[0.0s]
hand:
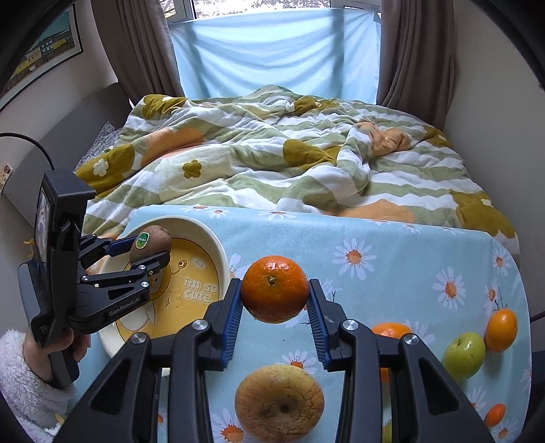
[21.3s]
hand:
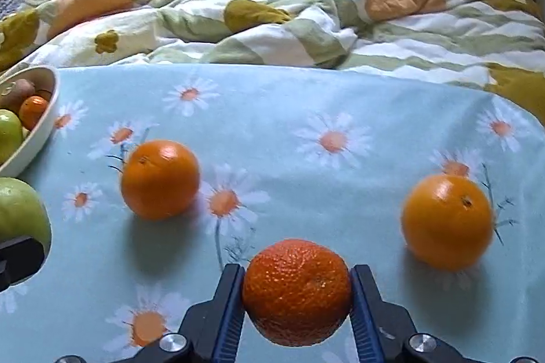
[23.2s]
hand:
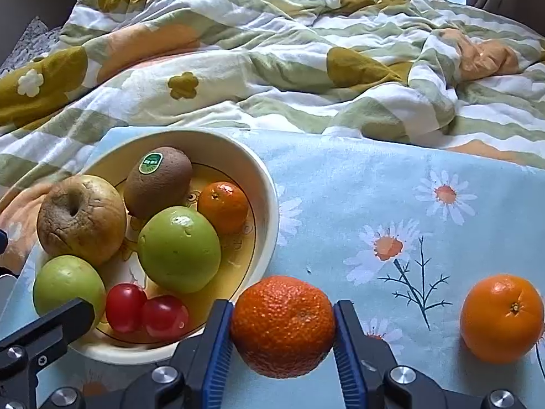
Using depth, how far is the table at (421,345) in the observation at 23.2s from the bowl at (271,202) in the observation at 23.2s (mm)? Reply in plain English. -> Just about 138 mm.
